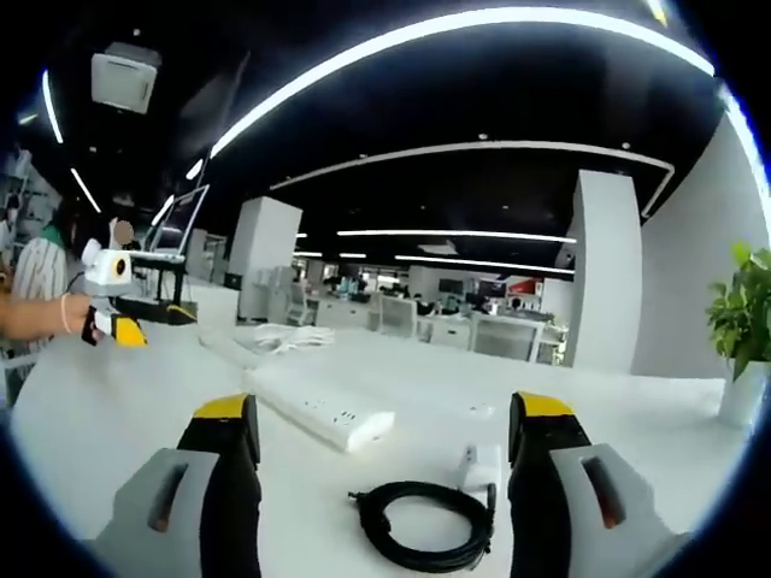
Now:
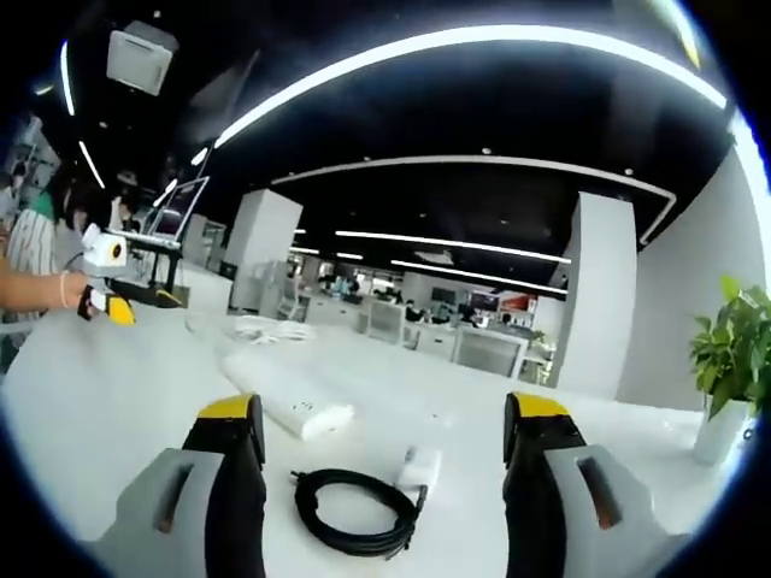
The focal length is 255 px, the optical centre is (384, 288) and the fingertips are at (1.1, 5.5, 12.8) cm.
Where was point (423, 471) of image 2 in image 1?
[488, 470]
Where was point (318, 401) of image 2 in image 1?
[359, 410]
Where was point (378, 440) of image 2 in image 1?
[424, 442]
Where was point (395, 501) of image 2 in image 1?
[466, 507]
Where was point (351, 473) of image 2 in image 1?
[413, 484]
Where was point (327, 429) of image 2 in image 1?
[371, 438]
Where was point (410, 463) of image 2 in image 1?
[472, 463]
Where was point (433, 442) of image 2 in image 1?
[479, 437]
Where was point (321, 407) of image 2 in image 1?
[363, 416]
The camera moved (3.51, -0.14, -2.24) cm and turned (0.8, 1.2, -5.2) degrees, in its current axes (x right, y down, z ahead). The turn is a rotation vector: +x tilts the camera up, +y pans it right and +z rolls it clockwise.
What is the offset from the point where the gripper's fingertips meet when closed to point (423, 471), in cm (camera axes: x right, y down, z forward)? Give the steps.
In image 1: (488, 470)
Lens distortion: too large to triangulate
Depth ~ 17.7 cm
Right of the camera ~ 3.4 cm
Down from the camera ~ 16.0 cm
From the fingertips = (right, down, depth) - fingertips = (3.4, 16.0, 17.7) - (1.1, 5.5, 12.8) = (2.3, 10.5, 4.9) cm
Would closing now pinch that exact spot? no
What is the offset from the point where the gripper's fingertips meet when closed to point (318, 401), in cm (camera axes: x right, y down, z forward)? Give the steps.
In image 1: (359, 410)
Lens distortion: too large to triangulate
Depth ~ 28.7 cm
Right of the camera ~ -8.1 cm
Down from the camera ~ 14.1 cm
From the fingertips = (right, down, depth) - fingertips = (-8.1, 14.1, 28.7) - (1.1, 5.5, 12.8) = (-9.2, 8.6, 15.9) cm
Would closing now pinch that exact spot? no
